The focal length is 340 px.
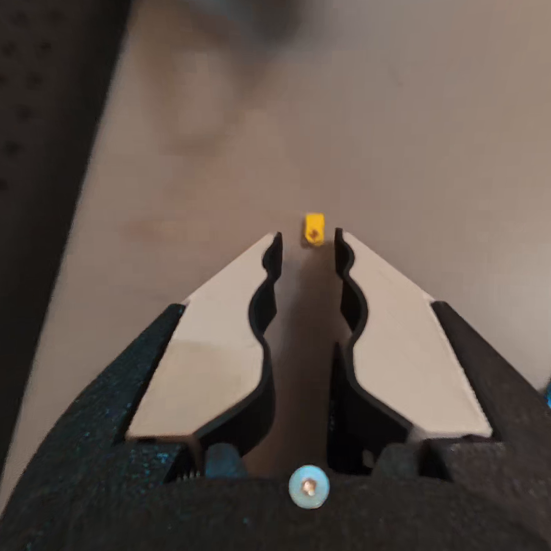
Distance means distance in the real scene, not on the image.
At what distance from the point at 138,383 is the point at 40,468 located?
1.9cm

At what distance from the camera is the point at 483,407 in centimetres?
6.3

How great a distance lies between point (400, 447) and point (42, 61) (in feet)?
0.86

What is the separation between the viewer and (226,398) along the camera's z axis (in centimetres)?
7.1

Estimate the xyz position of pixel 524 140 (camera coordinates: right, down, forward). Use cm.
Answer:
(12.0, -6.5, 14.9)

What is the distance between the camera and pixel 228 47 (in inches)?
8.09

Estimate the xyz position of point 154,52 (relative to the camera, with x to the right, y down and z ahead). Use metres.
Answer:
(-0.072, -0.138, 0.218)

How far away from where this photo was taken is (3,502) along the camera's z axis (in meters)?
0.17

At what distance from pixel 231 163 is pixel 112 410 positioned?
145 mm

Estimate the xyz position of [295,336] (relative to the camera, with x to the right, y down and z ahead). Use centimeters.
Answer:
(1.1, 2.8, 15.8)

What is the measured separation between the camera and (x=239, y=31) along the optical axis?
0.21 metres

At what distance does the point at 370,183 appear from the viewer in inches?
6.46

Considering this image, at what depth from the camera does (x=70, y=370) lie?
7.18 inches

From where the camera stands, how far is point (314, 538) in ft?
0.15

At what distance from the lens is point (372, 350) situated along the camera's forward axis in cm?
7.8
